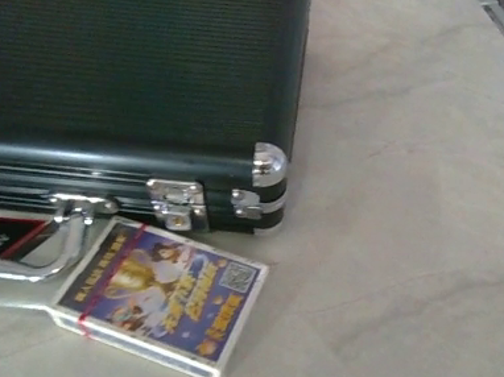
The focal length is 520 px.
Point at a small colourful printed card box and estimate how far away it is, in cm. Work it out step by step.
Position in the image: (164, 295)
Edge pixels: (81, 265), (243, 326)
Span in the image = √((243 - 81)² + (326 - 265)²) = 173 px
Real span ≈ 8.6 cm
Distance from the camera = focal length × real span / span in the image = 520 × 8.6 / 173 = 25.8 cm
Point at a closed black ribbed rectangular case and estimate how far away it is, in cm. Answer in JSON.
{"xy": [91, 48], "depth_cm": 28.3}
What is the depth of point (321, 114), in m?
0.367
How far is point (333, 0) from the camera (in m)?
0.461
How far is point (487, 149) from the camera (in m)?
0.360
